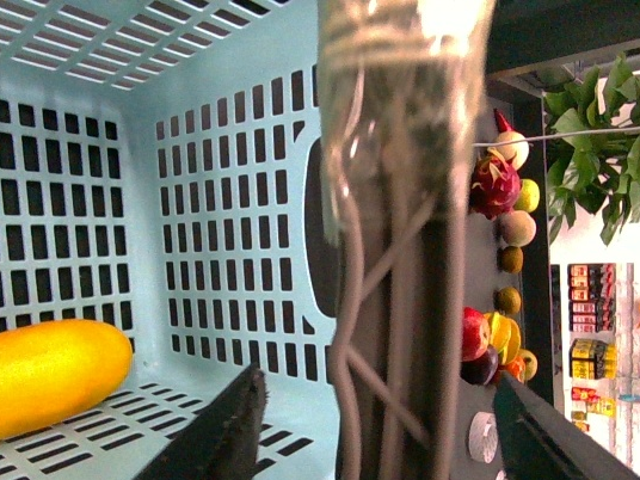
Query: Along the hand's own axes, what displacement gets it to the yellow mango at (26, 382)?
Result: 6.5 inches left, 3.7 inches down, 4.3 inches forward
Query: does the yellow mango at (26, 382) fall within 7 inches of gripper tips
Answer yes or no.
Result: no
